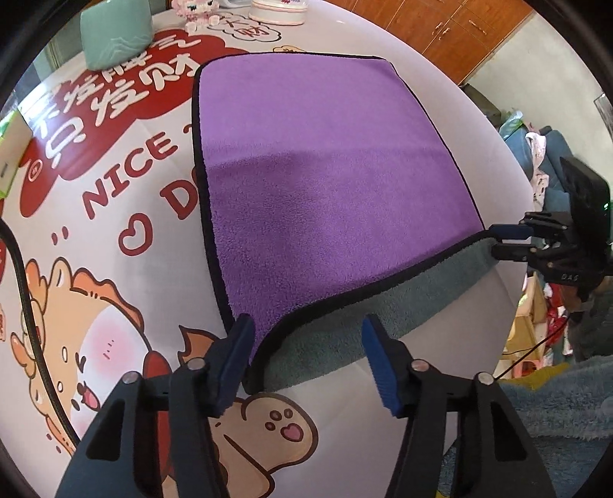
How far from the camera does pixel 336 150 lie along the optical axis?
18.7cm

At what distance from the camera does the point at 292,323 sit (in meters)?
0.127

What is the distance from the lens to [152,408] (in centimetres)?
6.1

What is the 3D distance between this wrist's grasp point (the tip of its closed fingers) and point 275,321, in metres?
0.022

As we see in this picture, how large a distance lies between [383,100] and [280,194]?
0.199 m

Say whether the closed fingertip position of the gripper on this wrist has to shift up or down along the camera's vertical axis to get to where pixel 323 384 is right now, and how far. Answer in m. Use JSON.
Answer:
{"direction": "down", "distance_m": 0.050}

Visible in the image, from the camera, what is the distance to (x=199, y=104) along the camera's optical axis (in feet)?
0.546

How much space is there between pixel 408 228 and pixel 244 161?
0.144 metres

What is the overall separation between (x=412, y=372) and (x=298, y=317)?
72 millimetres

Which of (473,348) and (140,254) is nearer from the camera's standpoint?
(140,254)

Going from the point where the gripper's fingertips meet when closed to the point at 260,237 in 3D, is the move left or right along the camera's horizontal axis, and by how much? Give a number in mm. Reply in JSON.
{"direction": "left", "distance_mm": 29}

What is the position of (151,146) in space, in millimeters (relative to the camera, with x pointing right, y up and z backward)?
(-127, 95, -150)

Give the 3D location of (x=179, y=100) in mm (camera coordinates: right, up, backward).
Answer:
(-122, 154, -166)

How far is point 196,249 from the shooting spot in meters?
0.143

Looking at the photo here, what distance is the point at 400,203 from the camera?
0.628 feet

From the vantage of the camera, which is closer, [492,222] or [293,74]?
[293,74]

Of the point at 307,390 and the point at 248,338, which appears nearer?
the point at 248,338

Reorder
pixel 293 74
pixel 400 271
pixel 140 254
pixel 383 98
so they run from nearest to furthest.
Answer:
pixel 140 254, pixel 400 271, pixel 293 74, pixel 383 98

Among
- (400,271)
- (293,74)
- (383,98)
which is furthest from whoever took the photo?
(383,98)

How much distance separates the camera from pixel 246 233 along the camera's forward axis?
15.0 cm

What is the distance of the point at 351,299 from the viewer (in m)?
0.145

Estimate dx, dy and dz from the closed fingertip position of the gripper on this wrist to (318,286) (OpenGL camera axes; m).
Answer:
(0.009, 0.017, -0.024)

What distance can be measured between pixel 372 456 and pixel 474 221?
0.265 metres

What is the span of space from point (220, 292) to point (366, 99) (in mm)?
253

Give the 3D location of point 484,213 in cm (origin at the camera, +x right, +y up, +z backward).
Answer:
(23.6, 6.1, -24.0)

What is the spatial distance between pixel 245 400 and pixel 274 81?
0.284 m

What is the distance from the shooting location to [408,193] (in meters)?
0.198
